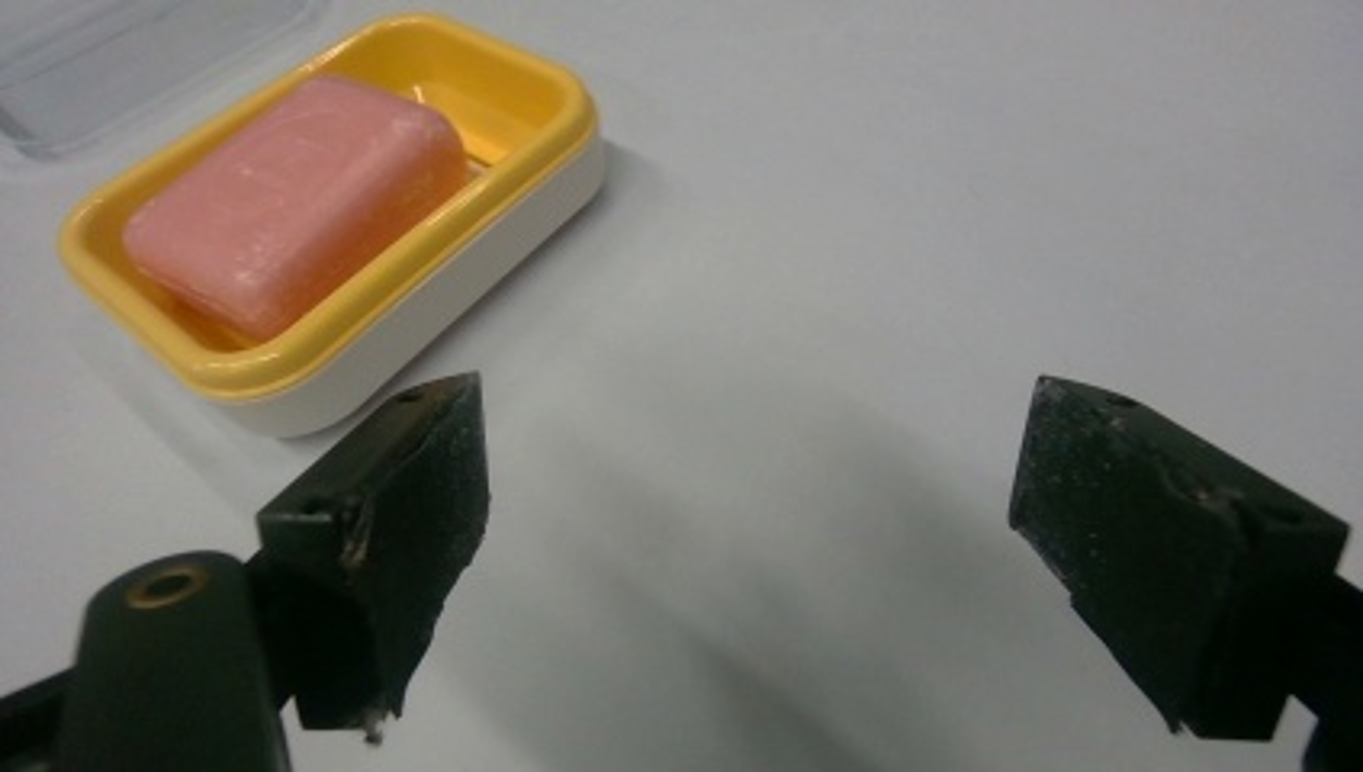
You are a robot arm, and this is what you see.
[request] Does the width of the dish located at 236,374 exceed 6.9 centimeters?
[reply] Yep.
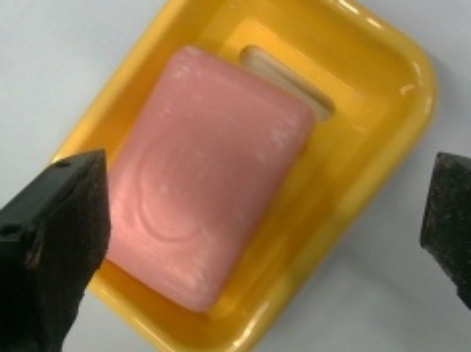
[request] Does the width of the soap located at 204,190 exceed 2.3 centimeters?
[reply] Yep.
